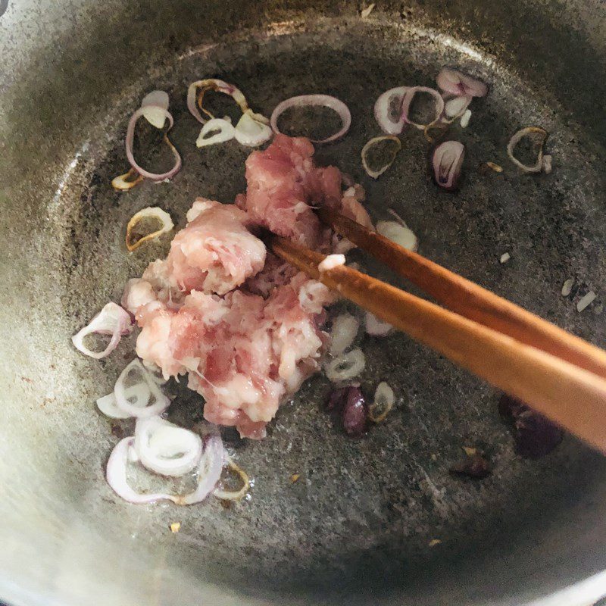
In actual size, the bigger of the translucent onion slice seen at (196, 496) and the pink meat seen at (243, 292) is the pink meat.
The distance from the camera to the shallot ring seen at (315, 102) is 27.8 centimetres.
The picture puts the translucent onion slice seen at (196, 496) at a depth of 25.3 centimetres.
